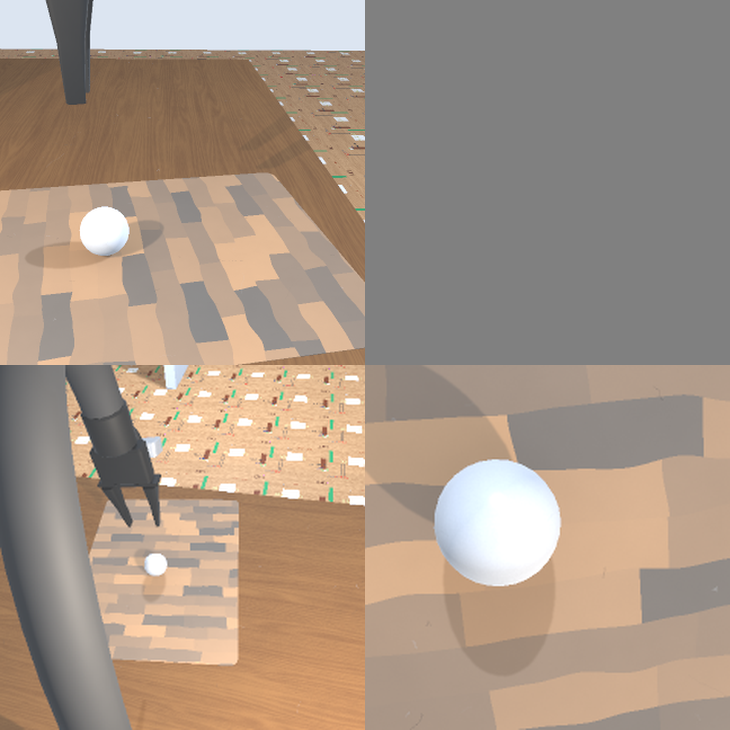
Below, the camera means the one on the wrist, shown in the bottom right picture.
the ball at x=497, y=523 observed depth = 190 mm
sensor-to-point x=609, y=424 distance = 228 mm
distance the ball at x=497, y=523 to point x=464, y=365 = 63 mm
